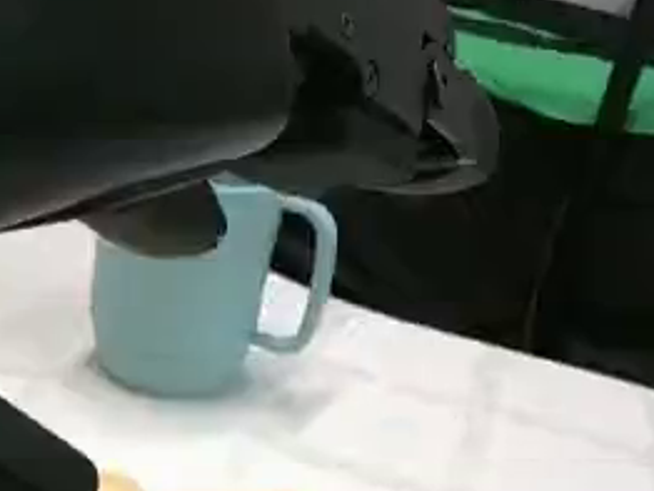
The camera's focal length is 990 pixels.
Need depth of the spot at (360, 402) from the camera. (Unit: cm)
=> approx. 46.1 cm
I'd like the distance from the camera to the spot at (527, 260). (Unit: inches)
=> approx. 37.2 in
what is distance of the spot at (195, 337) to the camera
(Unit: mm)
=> approx. 422 mm
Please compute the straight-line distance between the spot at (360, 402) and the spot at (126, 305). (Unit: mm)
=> approx. 120 mm
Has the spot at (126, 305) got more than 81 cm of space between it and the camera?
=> nope
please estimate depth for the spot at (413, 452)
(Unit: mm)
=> approx. 422 mm
